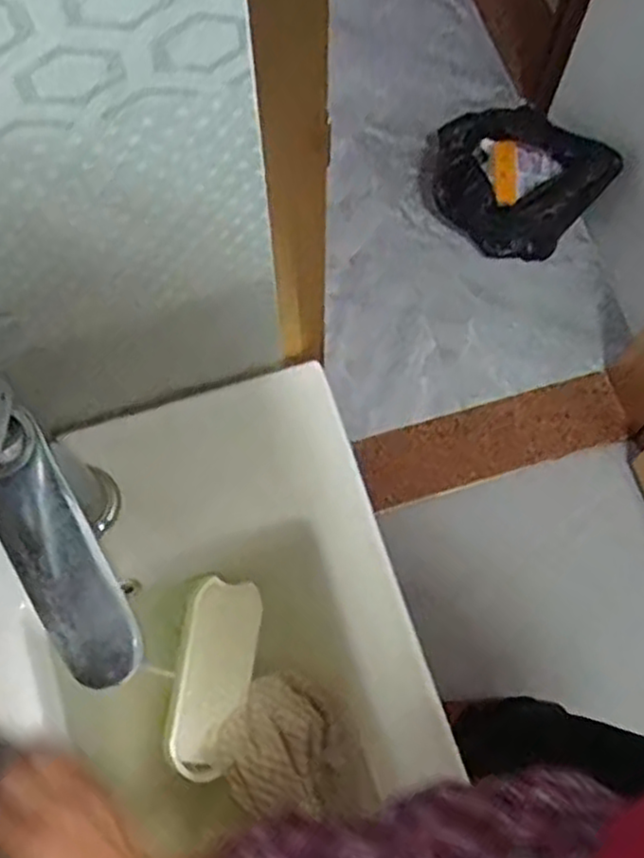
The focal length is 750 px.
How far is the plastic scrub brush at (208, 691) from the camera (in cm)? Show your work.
Opposite edges: (230, 583), (195, 784)
True size parallel to the image plane ≈ 15.2 cm
Size in the image = √((230 − 195)² + (784 − 583)²) = 204 px
Distance from the camera = focal length × true size / size in the image = 750 × 15.2 / 204 = 55.9 cm
